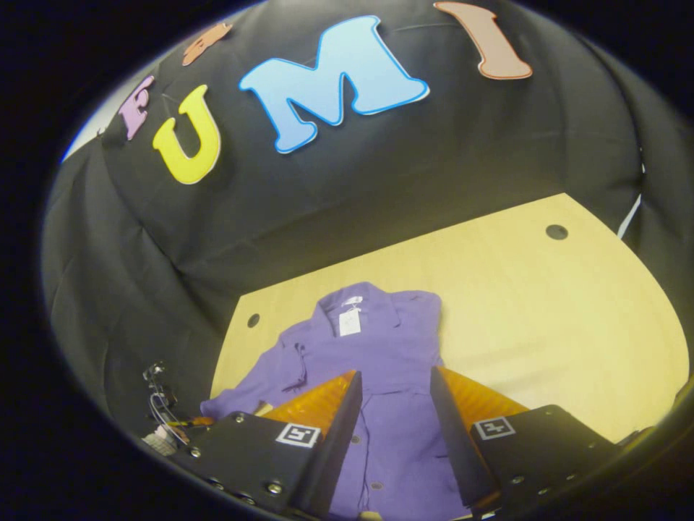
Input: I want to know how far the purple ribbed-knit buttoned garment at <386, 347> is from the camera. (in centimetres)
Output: 37.7
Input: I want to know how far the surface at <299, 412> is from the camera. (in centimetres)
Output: 9.0
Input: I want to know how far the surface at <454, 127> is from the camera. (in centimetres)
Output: 38.8
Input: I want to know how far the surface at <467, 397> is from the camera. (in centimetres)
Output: 8.8
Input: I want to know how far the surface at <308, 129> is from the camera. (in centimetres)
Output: 43.0
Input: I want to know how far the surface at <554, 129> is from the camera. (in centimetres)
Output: 31.4
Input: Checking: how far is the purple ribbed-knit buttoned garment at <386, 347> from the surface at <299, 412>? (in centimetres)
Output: 31.5
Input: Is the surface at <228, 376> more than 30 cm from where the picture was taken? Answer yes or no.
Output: Yes.
